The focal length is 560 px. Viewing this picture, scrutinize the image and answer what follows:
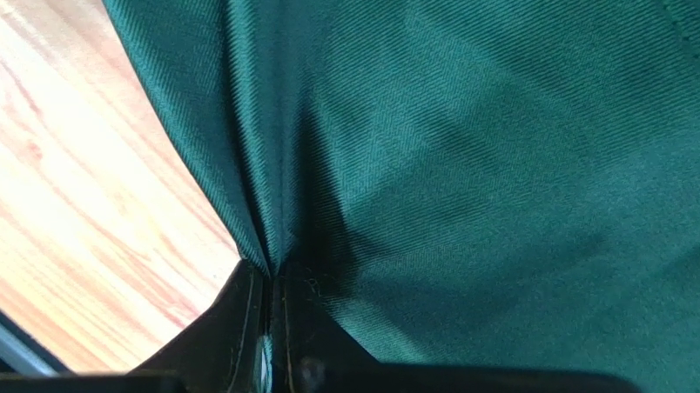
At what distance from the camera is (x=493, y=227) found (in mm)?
129

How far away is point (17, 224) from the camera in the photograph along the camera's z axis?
6.61 inches

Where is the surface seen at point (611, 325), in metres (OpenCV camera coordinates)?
(0.061, 0.031, 0.143)

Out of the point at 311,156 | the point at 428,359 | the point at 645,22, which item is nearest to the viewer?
the point at 645,22

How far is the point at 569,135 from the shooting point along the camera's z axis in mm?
120

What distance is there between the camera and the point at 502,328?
147mm

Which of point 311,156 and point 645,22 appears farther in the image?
point 311,156

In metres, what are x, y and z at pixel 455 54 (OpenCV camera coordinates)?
(0.020, -0.028, 0.116)

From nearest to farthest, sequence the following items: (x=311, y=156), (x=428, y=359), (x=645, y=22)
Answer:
(x=645, y=22) < (x=311, y=156) < (x=428, y=359)

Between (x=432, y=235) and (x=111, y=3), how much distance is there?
3.40 inches

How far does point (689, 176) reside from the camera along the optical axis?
120 mm

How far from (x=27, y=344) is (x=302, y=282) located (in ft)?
0.456

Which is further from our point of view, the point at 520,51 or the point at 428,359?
the point at 428,359

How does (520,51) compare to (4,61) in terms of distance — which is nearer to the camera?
(520,51)

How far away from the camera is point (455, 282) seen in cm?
14.0

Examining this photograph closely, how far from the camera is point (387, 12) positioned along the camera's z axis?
4.57 inches

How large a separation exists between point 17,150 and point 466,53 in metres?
0.128

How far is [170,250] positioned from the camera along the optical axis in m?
0.160

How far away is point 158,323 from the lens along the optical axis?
17.5 cm

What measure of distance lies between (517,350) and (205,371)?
0.326 ft

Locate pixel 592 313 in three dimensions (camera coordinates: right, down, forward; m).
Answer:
(0.056, 0.028, 0.141)

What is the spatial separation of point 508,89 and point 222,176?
0.062 m

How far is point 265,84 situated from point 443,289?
0.065 m
